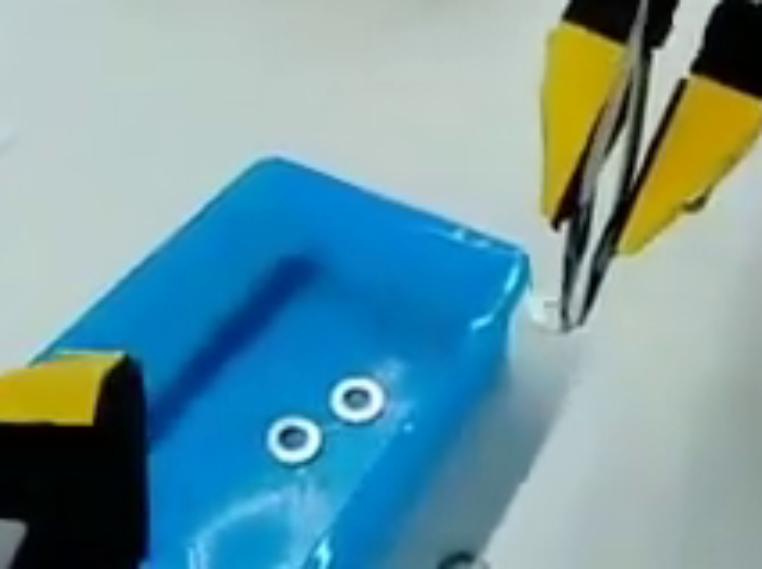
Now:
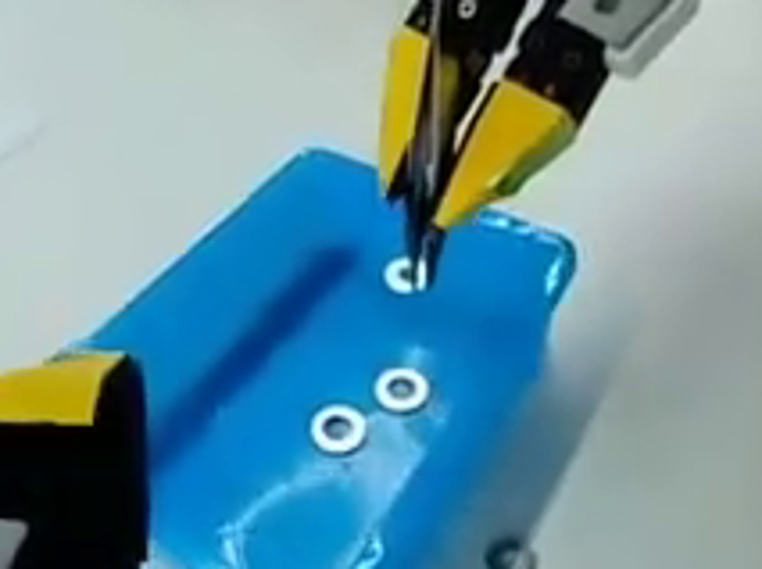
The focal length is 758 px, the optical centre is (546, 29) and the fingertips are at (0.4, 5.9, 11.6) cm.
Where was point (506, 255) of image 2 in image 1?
[460, 265]
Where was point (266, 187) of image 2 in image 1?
[222, 197]
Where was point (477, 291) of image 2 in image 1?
[433, 300]
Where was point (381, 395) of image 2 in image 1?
[336, 405]
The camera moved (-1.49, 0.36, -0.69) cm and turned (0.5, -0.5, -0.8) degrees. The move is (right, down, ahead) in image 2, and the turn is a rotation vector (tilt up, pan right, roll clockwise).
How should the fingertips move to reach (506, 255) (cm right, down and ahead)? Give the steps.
Match in image 1: (460, 265)
Lens distortion: small
Without the rotation = (460, 265) rotated by (-0.5, 0.5, 0.8) degrees = (463, 271)
Parallax in x = 463 − 506 = -43 px
Pixels from centre = 463 − 546 = -83 px
Depth = (focal length × move right − pixels from centre × move ahead) / parallax = (758 × (-1.49) − (-83) × (-0.69)) / (-43) = (-1129.42 − 57.27) / (-43) = -1186.69 / (-43) = 27.6 cm
Right of the camera ≈ -1.5 cm
Down from the camera ≈ 8.6 cm
Offset = (right, down, depth) − fingertips = (-1.5, 8.6, 27.6) − (0.4, 5.9, 11.6) = (-1.9, 2.7, 16.0) cm
Would the fingertips close on that exact spot? no
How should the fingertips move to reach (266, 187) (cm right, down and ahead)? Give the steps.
Match in image 1: (222, 197)
Lens distortion: too large to triangulate
Depth ≈ 27.2 cm
Right of the camera ≈ -10.7 cm
Down from the camera ≈ 6.1 cm
Offset = (right, down, depth) − fingertips = (-10.7, 6.1, 27.2) − (0.4, 5.9, 11.6) = (-11.1, 0.2, 15.6) cm
Would the fingertips close on that exact spot? no
